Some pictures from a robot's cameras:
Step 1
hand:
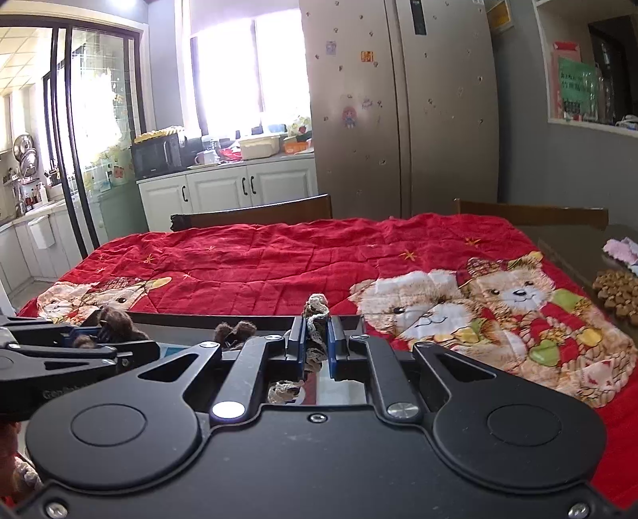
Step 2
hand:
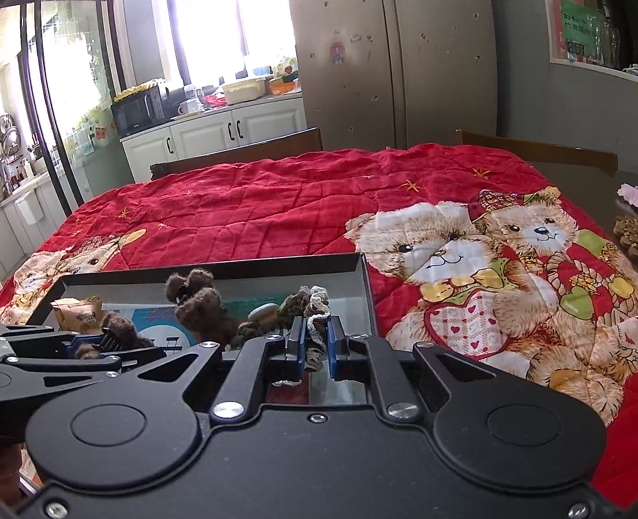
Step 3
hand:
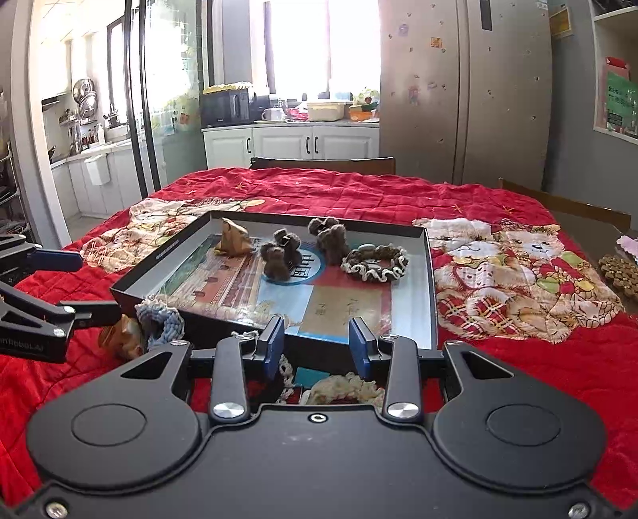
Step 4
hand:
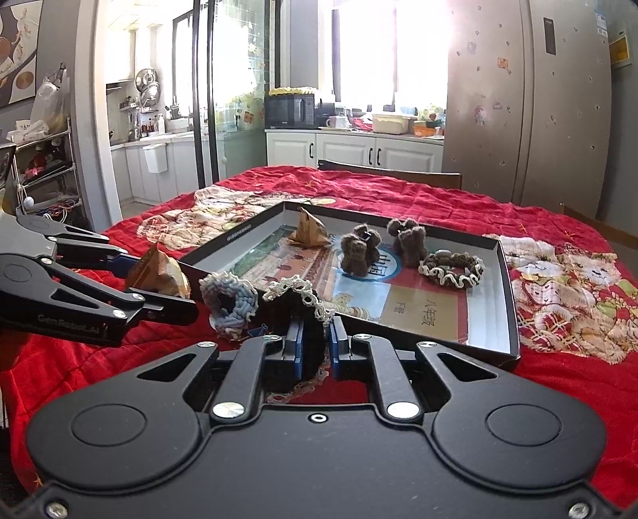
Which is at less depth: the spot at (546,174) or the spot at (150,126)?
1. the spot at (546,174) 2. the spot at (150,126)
1.

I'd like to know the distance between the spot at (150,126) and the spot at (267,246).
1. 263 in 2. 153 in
2.

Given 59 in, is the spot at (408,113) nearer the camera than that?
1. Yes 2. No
2.

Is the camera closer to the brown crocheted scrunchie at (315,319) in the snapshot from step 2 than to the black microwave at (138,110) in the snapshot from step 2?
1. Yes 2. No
1.

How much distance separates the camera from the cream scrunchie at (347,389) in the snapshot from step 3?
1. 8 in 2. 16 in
1.

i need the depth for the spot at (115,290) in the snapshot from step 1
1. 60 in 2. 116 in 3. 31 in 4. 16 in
4.

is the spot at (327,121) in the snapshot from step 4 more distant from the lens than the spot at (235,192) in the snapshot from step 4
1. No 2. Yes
2.

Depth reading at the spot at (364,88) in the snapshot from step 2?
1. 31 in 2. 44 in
2.

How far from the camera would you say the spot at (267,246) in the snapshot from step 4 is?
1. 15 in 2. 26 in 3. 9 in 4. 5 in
1.

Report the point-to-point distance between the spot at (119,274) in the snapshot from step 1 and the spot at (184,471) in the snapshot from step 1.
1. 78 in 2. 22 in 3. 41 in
2.

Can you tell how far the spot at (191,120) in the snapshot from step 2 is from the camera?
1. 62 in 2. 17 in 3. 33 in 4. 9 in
1.

